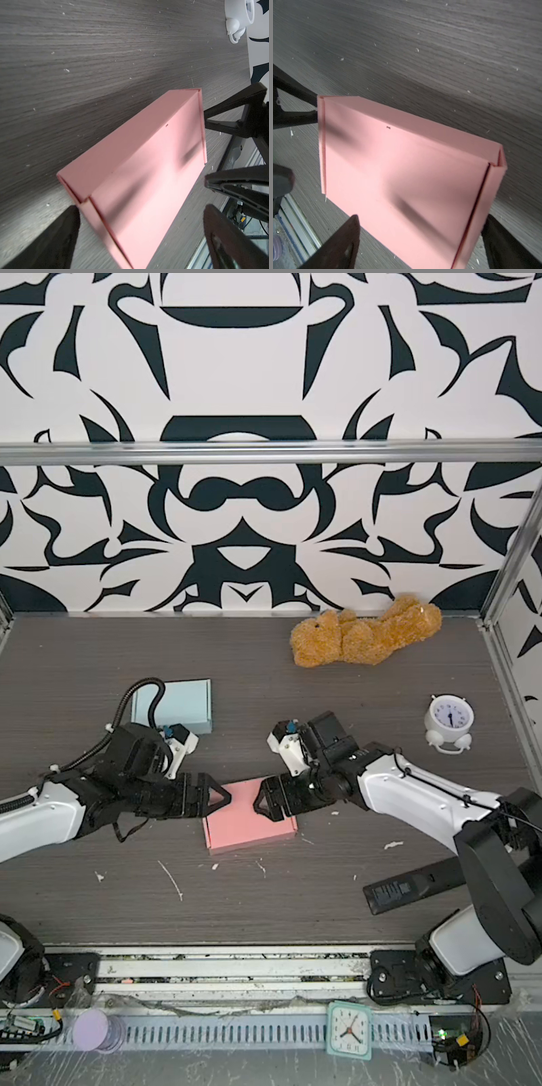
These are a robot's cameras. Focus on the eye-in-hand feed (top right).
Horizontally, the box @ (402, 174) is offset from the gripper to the left.
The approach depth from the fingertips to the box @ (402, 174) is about 2.0 centimeters.
